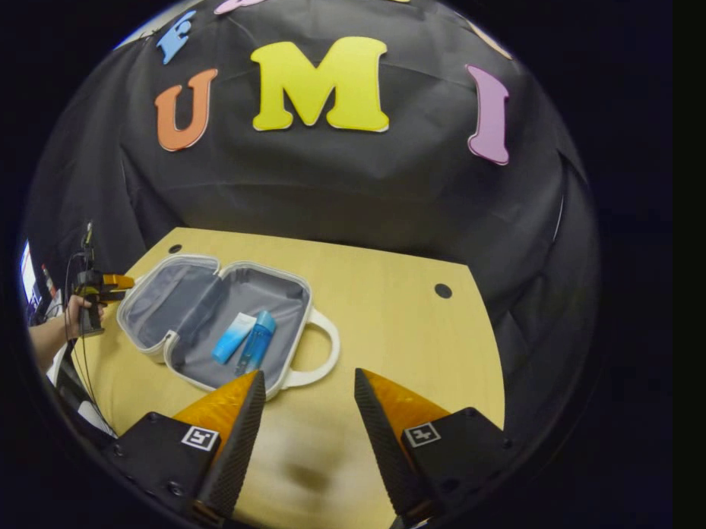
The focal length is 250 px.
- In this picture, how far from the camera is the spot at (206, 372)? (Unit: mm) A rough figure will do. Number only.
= 328
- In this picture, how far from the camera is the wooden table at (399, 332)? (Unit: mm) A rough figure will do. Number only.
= 479
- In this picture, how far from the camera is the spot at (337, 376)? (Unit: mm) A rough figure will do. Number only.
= 382
